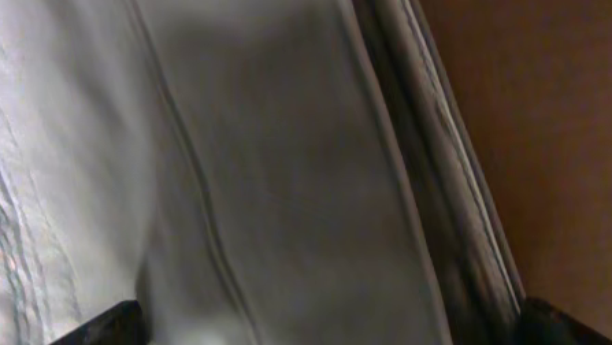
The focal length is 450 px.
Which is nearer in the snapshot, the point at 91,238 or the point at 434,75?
the point at 434,75

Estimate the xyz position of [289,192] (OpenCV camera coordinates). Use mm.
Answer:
(-3, 4, 96)

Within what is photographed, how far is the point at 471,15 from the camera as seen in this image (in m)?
0.085

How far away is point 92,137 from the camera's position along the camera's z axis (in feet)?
0.333

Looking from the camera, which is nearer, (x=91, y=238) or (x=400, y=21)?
(x=400, y=21)

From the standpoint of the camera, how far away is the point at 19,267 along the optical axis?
0.113m

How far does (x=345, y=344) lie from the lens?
0.096 m

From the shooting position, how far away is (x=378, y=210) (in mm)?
92

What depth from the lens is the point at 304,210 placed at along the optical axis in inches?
3.76

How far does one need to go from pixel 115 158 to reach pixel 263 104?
0.118ft

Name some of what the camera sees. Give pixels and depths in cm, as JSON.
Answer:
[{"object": "stitched waistband", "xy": [236, 134], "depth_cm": 9.6}]

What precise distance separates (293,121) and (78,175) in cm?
5.2

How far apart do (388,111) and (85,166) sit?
0.227 feet

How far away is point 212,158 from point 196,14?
0.030 meters

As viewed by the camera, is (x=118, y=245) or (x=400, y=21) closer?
(x=400, y=21)

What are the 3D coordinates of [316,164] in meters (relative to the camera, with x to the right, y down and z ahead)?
(0.002, -0.002, 0.094)

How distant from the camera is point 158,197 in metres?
0.100

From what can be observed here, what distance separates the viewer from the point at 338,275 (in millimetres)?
95
